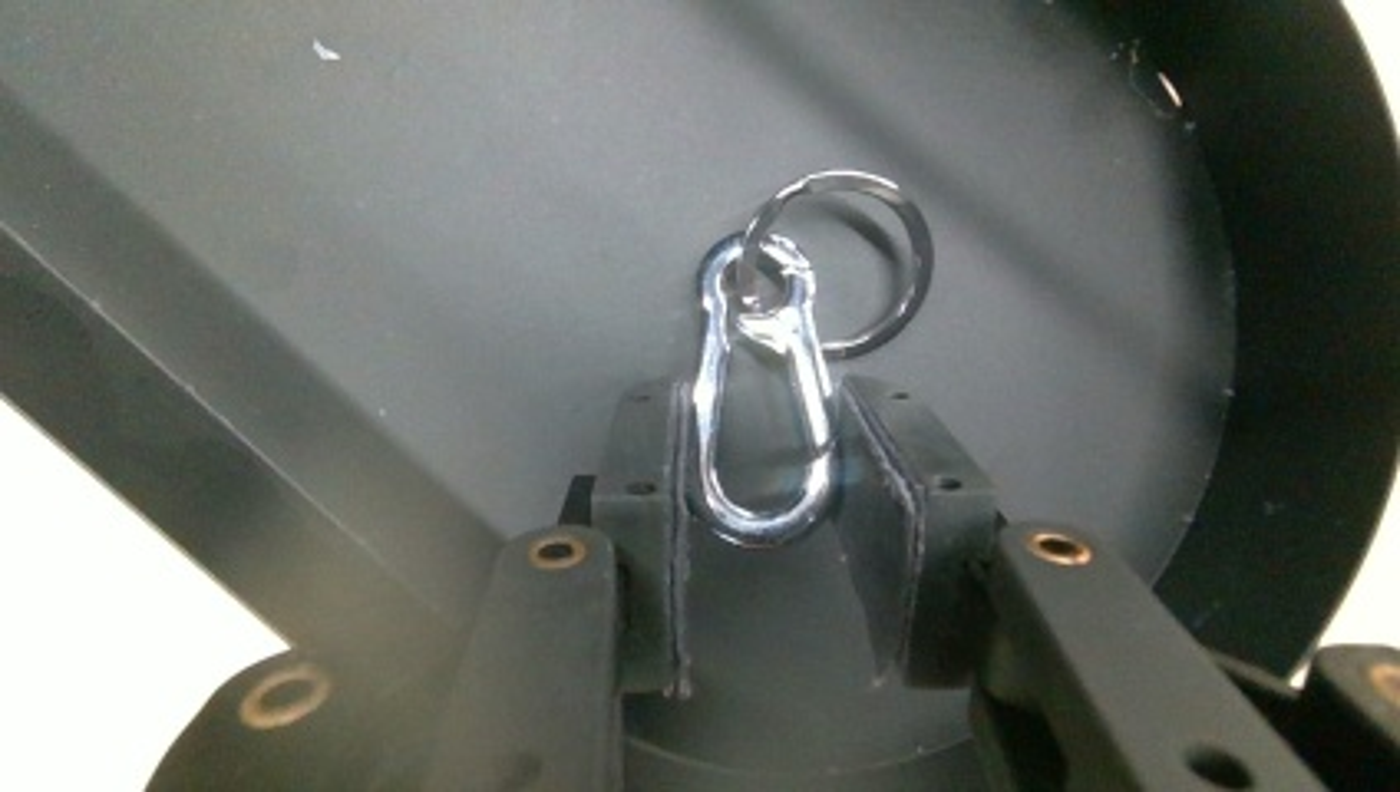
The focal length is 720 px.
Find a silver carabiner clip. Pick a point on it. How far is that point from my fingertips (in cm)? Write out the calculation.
Where the fingertips would meet: at (755, 437), depth ≈ 11.2 cm
Silver carabiner clip: at (780, 328), depth ≈ 9.8 cm
Forward = object depth − fingertip depth = 9.8 − 11.2 = -1.4 cm
Right of the fingertips ≈ 0.2 cm
Down from the fingertips ≈ -1.6 cm
Distance = √(forward² + right² + down²) = √((-1.4)² + 0.2² + (-1.6)²) = 2.1 cm
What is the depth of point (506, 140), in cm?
11.7
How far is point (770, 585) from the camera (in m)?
0.12
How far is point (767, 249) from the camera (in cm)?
11.5
